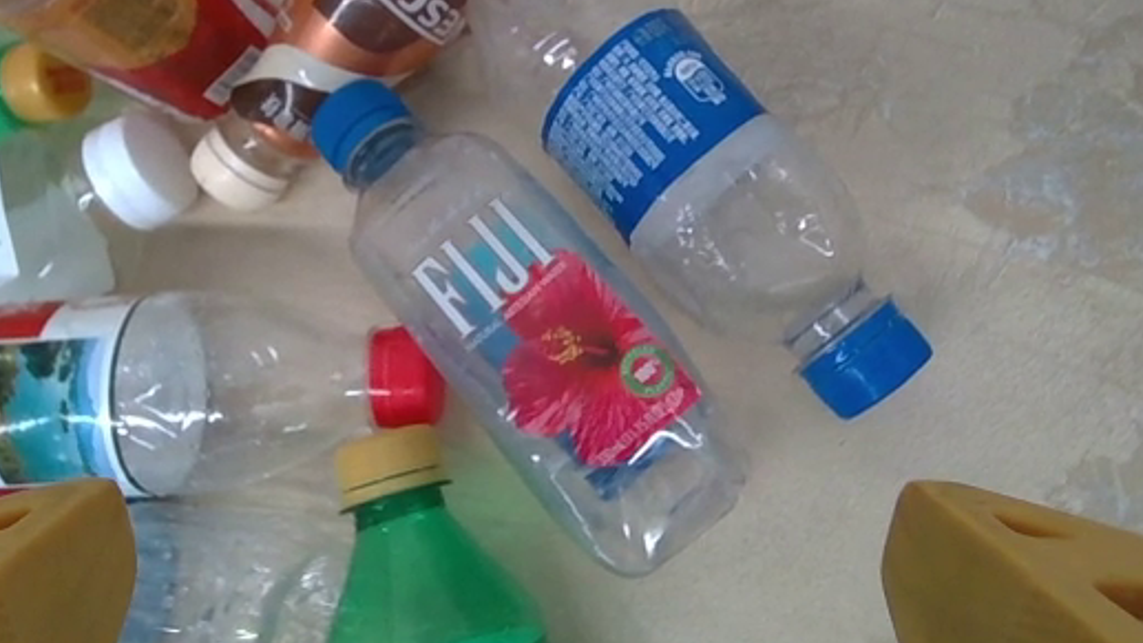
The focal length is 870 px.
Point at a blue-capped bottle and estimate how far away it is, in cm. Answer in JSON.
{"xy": [567, 365], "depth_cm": 21.4}
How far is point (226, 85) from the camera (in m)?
0.312
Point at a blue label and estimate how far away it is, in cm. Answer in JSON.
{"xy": [655, 100], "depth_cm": 22.5}
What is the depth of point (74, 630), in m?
0.084
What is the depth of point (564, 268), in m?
0.226
